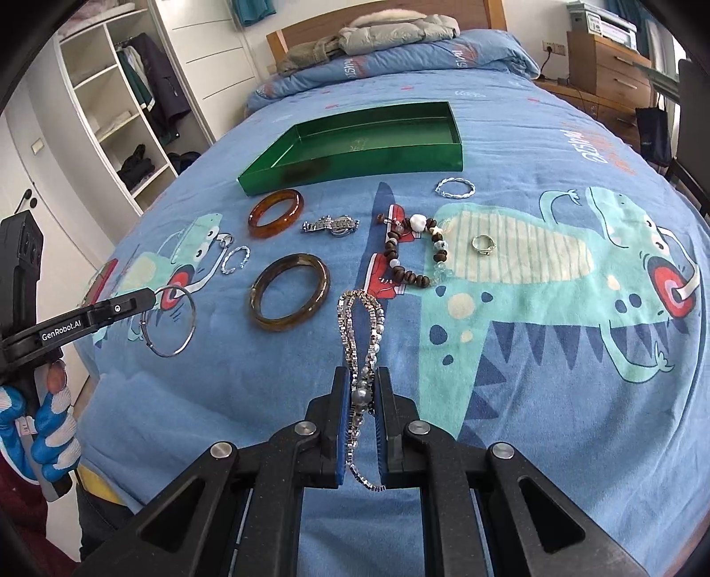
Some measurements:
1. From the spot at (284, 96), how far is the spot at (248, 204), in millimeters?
1294 mm
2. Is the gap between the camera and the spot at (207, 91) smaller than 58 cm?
no
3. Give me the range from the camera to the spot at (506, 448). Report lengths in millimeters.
64 mm
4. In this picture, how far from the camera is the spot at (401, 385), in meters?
0.167 m
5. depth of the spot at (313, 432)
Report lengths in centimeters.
7.5 cm
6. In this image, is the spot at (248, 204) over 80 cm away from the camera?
no
